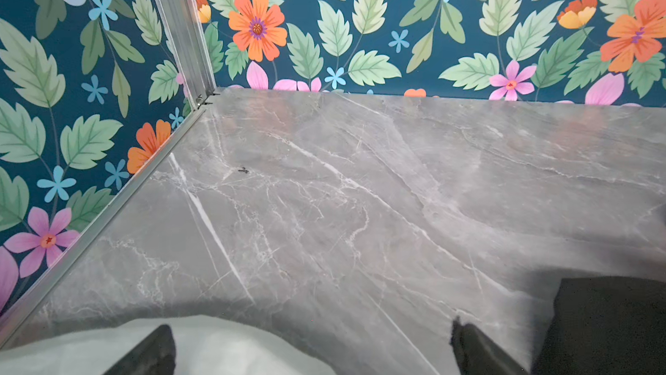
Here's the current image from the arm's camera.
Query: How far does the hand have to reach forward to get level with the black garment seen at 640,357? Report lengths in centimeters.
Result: 2.3 cm
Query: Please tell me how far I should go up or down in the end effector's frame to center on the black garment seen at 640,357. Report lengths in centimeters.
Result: 4.5 cm down
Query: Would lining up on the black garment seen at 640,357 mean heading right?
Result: yes
